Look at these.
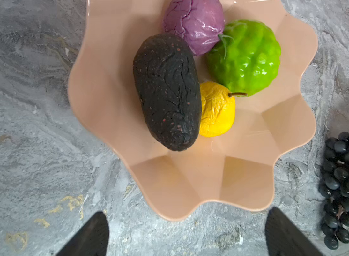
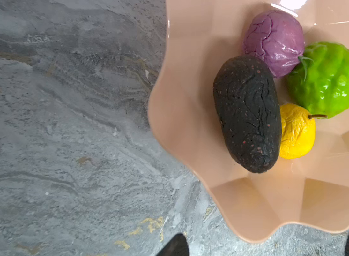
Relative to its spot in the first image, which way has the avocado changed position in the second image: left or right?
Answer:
right
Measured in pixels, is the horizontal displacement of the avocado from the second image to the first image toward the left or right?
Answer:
left
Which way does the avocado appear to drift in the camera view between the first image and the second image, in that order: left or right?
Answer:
right
